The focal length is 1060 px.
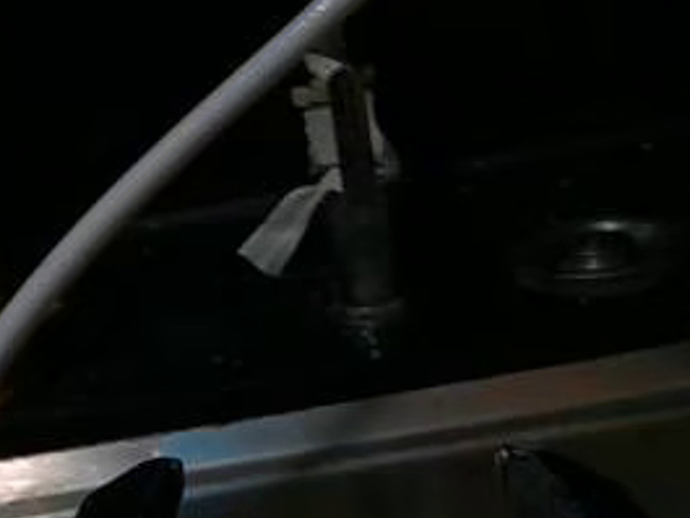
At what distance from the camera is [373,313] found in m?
0.453

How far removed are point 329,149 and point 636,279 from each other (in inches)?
5.78

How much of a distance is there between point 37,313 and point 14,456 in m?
0.148

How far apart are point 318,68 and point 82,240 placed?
0.504 feet

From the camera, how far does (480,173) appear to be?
1.614ft

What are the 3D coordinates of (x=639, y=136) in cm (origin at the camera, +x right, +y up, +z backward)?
(13.2, 5.6, -49.1)

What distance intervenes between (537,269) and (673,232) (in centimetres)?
6.0

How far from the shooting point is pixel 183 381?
452 mm

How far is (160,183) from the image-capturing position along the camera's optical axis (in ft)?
1.056

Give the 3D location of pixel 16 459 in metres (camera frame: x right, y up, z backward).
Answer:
(-0.140, -0.084, -0.427)

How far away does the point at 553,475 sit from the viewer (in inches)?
3.85

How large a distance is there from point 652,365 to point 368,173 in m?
0.139

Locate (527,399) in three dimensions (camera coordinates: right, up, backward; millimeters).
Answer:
(72, -56, -422)

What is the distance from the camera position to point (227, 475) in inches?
16.37

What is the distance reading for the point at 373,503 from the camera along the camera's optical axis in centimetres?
41.6

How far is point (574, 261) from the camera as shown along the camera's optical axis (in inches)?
18.25

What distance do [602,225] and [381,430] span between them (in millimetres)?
142

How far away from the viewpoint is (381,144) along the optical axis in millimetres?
395
